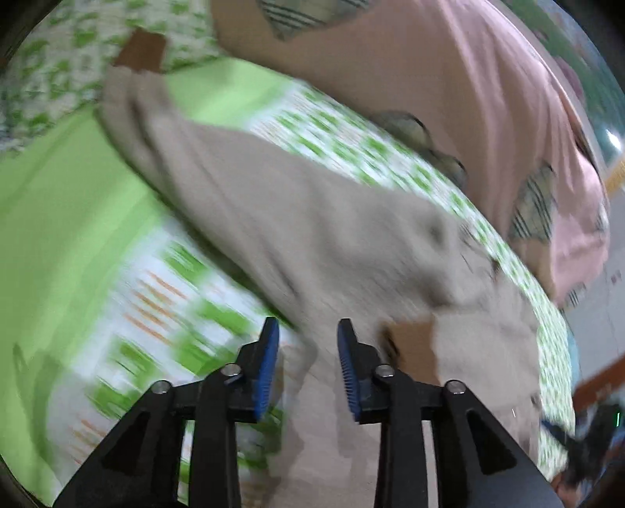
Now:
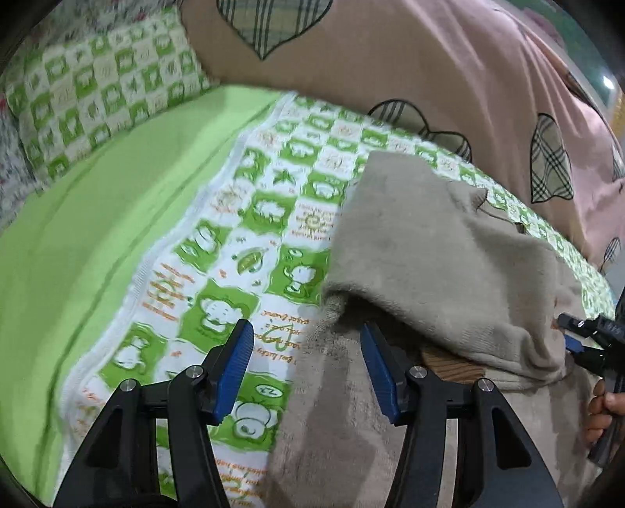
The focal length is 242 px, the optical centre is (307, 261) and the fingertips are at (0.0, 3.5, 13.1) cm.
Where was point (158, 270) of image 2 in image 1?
[143, 279]
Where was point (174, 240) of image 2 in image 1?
[160, 242]
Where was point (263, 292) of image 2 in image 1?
[254, 313]
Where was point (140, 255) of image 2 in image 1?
[121, 258]
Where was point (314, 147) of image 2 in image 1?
[315, 149]
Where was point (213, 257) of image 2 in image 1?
[204, 271]
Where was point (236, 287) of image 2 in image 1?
[227, 305]
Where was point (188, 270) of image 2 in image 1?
[176, 282]
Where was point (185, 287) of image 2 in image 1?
[173, 302]
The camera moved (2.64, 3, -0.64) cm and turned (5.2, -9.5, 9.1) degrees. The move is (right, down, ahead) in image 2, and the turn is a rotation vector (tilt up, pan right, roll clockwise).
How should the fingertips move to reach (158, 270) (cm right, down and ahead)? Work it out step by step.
Same point in image 1: (143, 279)
Lens distortion: too large to triangulate
Depth by eye ~ 14.2 cm
Right of the camera ~ -10.2 cm
Down from the camera ~ 0.6 cm
From the fingertips = (right, down, depth) - fingertips = (-10.2, 0.6, 14.2) - (0.0, 3.5, 13.1) = (-10.2, -2.9, 1.1) cm
If I closed now, would that point be between the fingertips? no
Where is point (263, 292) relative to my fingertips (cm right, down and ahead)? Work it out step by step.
Same point in image 1: (254, 313)
Lens distortion: small
Corrected for the turn = (254, 313) rotated by (-5.2, 9.5, -9.1) degrees = (305, 340)
Parallax in y = 340 - 292 = 48 px
Pixels from centre = 340 - 261 = 79 px
Depth = (focal length * move down - pixels from centre * move ahead) / parallax = (242 * 3 - 79 * (-0.64)) / 48 = (726 - (-50.56)) / 48 = 776.56 / 48 = 16.2 cm
Right of the camera ~ -3.1 cm
Down from the camera ~ 2.1 cm
From the fingertips = (right, down, depth) - fingertips = (-3.1, 2.1, 16.2) - (0.0, 3.5, 13.1) = (-3.1, -1.4, 3.1) cm
If I closed now, would that point be between the fingertips? no
